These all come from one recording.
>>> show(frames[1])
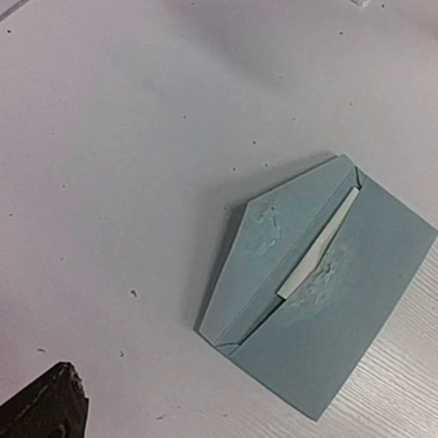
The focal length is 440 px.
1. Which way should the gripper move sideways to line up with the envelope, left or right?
right
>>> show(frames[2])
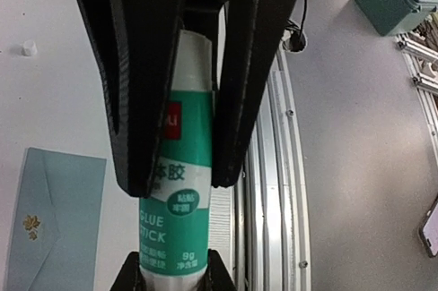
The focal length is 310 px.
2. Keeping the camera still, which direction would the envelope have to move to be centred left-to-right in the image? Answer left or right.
right
